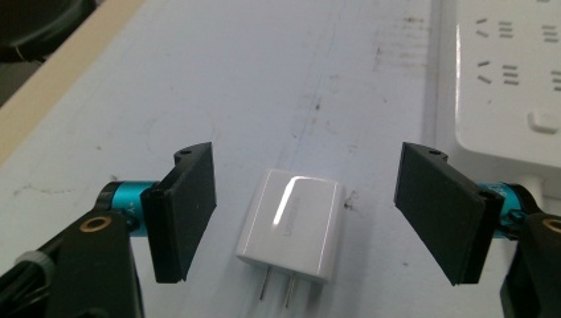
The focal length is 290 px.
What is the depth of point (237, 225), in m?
0.171
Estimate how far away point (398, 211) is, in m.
0.166
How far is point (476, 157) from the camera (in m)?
0.149
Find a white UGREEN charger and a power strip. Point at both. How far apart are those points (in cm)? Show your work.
White UGREEN charger: pixel (289, 237), depth ≈ 13.7 cm
Power strip: pixel (499, 81), depth ≈ 16.8 cm
Difference in the image plane ≈ 15.0 cm
Depth difference = 16.8 - 13.7 = 3.1 cm
Total distance = sqrt(difference in the image plane^2 + depth difference^2) = sqrt(15.0^2 + 3.1^2) = 15.3 cm
